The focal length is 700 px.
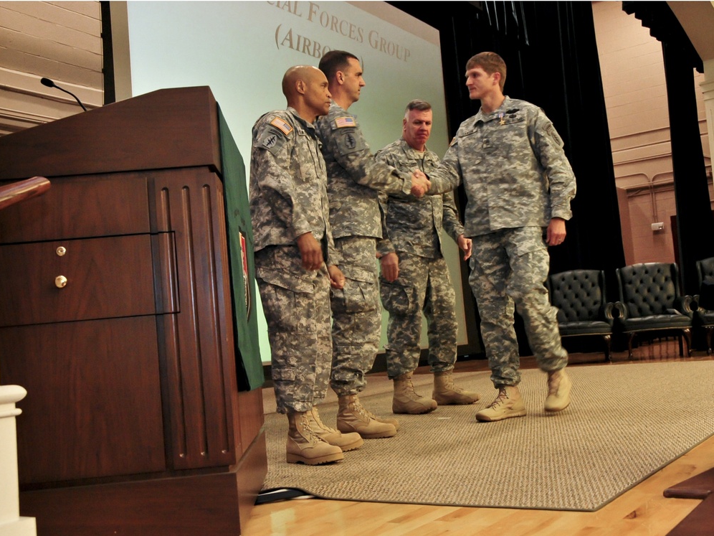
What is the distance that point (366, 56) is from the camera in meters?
6.00

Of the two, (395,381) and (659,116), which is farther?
(659,116)

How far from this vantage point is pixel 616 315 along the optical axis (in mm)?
7742

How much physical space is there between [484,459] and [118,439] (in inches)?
43.8

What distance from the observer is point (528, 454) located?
202 cm

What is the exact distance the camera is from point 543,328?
2.76 meters

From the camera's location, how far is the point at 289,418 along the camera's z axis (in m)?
2.19

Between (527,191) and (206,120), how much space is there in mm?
1778

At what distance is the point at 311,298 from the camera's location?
7.00 ft

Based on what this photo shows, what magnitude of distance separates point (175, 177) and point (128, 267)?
0.63ft

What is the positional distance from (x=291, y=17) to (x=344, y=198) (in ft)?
9.78

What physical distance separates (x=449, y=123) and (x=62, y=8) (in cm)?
428

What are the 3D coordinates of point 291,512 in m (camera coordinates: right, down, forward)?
(-0.15, 0.56, 1.60)

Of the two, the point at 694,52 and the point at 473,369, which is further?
the point at 694,52

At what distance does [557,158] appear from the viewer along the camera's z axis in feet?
9.31

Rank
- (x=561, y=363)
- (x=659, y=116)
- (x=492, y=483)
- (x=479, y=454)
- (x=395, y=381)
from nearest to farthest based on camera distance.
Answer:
(x=492, y=483)
(x=479, y=454)
(x=561, y=363)
(x=395, y=381)
(x=659, y=116)

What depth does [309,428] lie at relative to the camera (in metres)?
2.16

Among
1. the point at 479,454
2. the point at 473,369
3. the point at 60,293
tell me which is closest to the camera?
the point at 60,293

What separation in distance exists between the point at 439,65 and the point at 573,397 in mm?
4566

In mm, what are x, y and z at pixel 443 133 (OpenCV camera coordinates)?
(885, -1373, 7148)

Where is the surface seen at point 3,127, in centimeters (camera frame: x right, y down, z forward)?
(-183, -73, 361)

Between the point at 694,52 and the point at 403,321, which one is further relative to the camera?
the point at 694,52

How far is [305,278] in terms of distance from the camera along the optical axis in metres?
2.13
